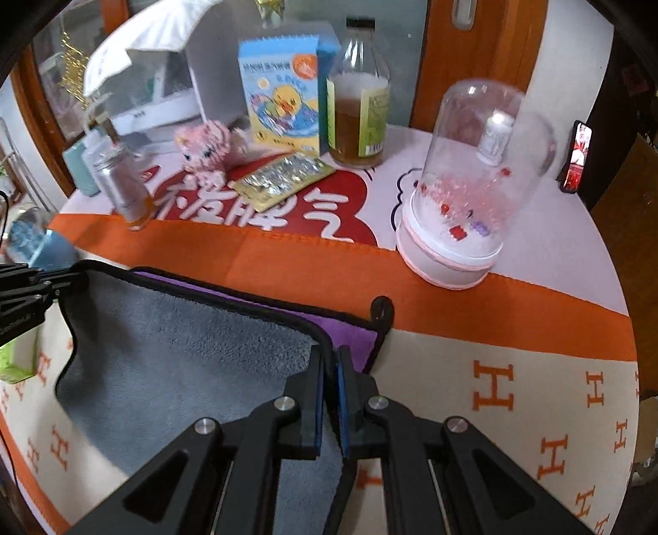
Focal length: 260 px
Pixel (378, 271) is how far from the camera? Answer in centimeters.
About 23.0 centimeters.

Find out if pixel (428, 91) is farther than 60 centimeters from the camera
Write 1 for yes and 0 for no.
0

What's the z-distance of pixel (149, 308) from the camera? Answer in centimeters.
That's 18.6 centimeters.

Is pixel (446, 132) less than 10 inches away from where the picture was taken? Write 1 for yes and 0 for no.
1

